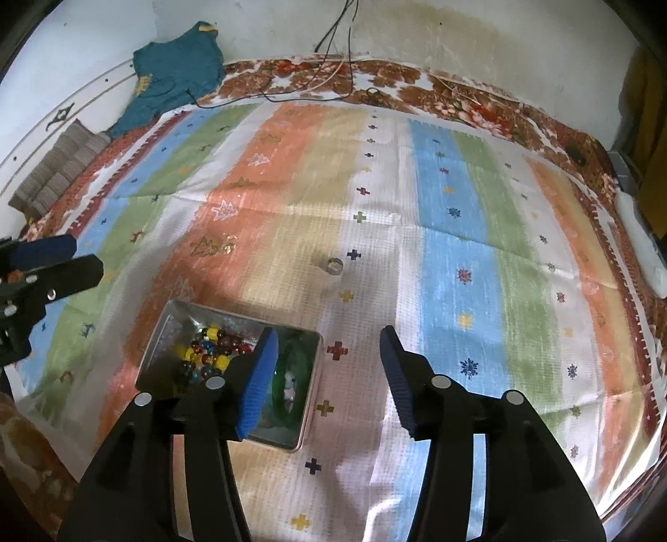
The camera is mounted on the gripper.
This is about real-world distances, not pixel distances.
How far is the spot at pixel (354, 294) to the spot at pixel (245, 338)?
12.0 cm
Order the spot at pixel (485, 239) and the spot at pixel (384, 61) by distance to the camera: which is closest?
The spot at pixel (485, 239)
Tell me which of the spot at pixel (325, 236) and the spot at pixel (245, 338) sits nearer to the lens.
The spot at pixel (245, 338)
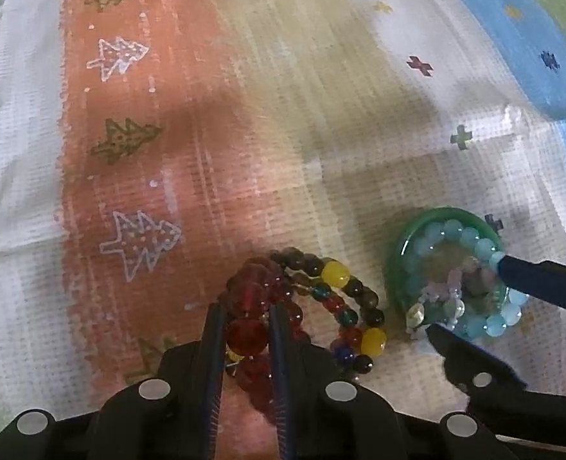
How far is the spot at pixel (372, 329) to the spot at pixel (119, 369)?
12.3 cm
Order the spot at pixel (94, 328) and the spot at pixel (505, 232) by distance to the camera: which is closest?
The spot at pixel (94, 328)
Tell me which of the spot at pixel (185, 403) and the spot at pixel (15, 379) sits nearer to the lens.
The spot at pixel (185, 403)
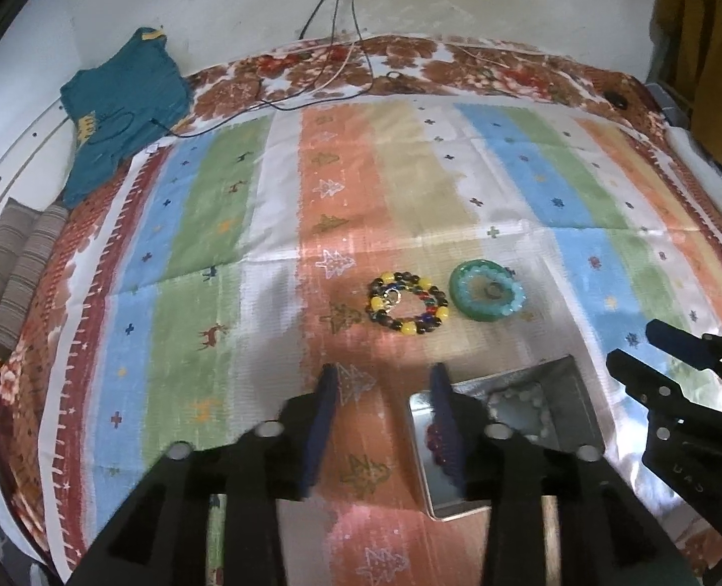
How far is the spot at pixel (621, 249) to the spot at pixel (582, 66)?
87.8 cm
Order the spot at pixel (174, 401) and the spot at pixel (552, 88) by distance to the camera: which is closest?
The spot at pixel (174, 401)
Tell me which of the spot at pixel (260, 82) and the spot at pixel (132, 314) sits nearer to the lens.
The spot at pixel (132, 314)
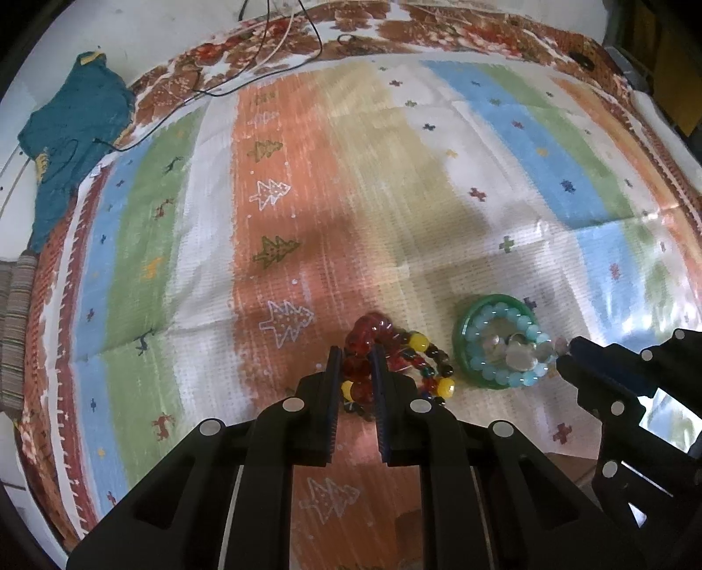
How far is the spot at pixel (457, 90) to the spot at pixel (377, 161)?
21.5 cm
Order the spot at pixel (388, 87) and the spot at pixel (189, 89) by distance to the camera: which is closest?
The spot at pixel (388, 87)
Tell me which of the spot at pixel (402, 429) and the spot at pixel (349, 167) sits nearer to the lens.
The spot at pixel (402, 429)
